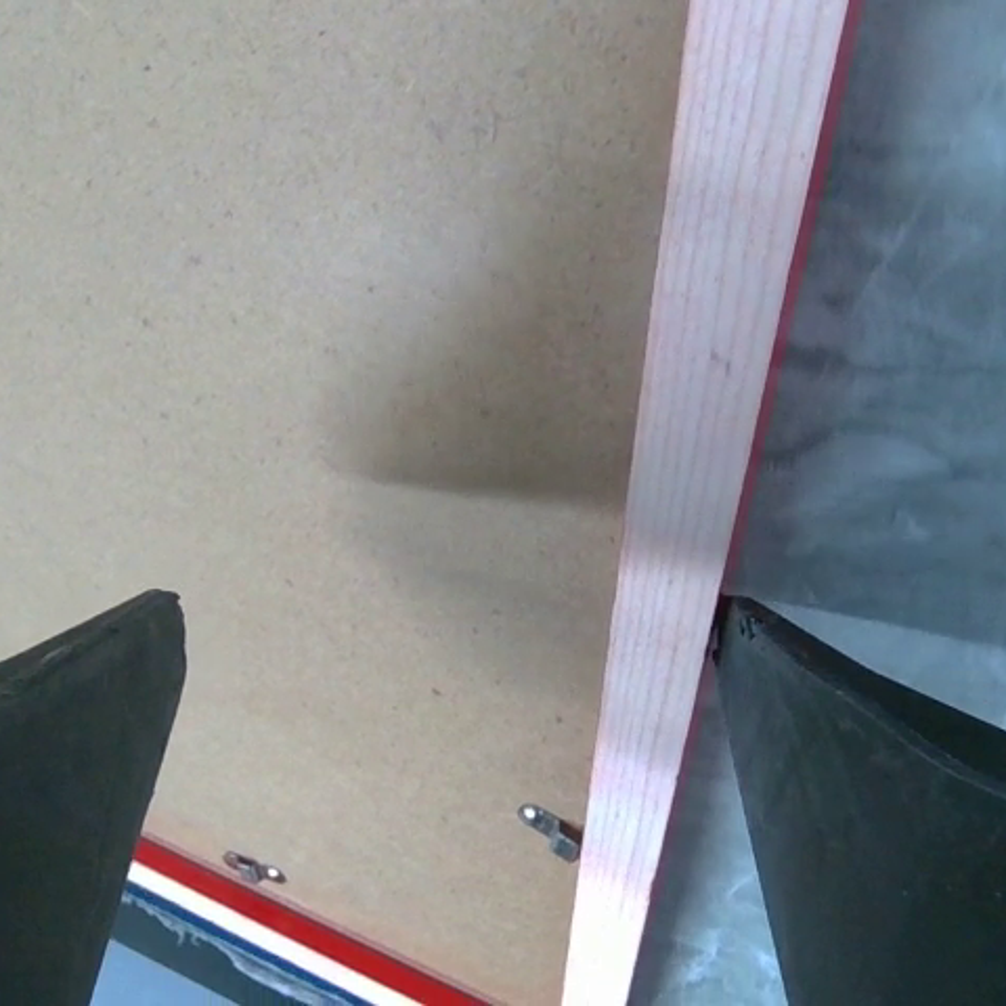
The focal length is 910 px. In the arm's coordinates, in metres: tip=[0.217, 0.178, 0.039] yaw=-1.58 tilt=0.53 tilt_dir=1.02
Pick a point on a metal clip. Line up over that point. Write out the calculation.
Metal clip: pixel (564, 833)
Going straight down, the gripper lands at: (503, 539)
Error right in the picture ≈ 0.016 m
Error up in the picture ≈ -0.078 m
Picture right, in the arm's axes = (cos(yaw), sin(yaw)) = (cos(-1.58), sin(-1.58)) = (-0.009, -1.000)
Picture up, in the arm's axes = (-sin(yaw), cos(yaw)) = (1.000, -0.009)
Move = error right · picture right + error up · picture up = 0.016 · (-0.009, -1.000) + (-0.078) · (1.000, -0.009) = (-0.078, -0.015) m
Goal = tip + move = (0.217, 0.178) + (-0.078, -0.015) = (0.139, 0.163) m
Length of the move = √((-0.078)² + (-0.015)²) = 0.079 m
Lined up already (within 0.02 m)? 0.079 ≥ 0.02, so no
